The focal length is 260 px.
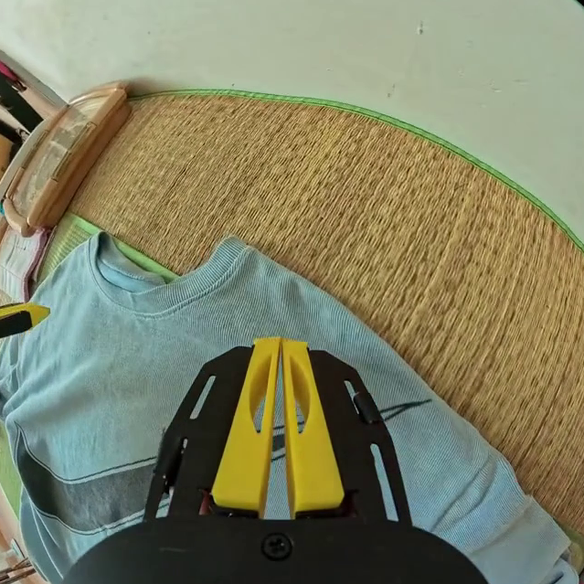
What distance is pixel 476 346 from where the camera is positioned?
0.182 meters

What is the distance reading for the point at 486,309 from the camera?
0.616 feet

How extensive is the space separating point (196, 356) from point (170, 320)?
45 mm

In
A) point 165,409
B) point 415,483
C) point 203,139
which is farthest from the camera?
point 203,139

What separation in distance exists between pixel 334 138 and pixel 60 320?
42.2 centimetres

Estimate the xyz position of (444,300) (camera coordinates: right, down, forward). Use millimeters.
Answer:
(128, 2, 198)

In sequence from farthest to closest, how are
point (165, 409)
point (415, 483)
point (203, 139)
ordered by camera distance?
point (203, 139), point (165, 409), point (415, 483)

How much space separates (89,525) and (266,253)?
17.50 inches

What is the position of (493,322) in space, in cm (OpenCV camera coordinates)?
(17.4, 1.7, 18.4)

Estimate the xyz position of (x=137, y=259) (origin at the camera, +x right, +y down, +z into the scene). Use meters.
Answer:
(-0.180, -0.046, 0.275)

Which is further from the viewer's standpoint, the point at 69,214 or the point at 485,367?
the point at 69,214

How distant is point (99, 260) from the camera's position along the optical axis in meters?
0.275

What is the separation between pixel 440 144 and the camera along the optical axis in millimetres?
232

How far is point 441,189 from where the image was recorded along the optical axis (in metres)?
0.221

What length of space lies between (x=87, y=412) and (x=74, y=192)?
38.0 cm

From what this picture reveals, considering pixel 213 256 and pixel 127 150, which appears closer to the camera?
pixel 213 256

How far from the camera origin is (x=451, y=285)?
19.9 cm

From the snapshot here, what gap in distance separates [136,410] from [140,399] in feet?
0.046

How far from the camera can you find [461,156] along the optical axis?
0.738 feet

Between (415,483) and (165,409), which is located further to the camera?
(165,409)

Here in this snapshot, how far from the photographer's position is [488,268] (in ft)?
0.640

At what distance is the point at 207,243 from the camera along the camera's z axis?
0.852ft

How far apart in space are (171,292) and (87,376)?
0.156 meters
